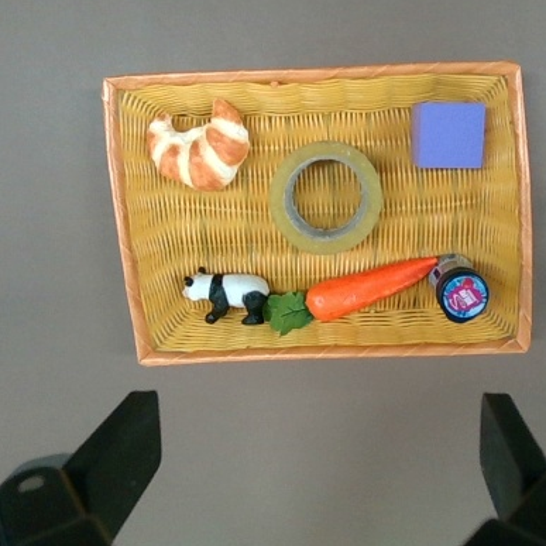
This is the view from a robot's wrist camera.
Which direction, right or left from the camera's perspective, does the tape travel if someone pushes it directly toward the croissant? -> left
Shifting the gripper to the camera's right: is that moving closer to the croissant? -> no
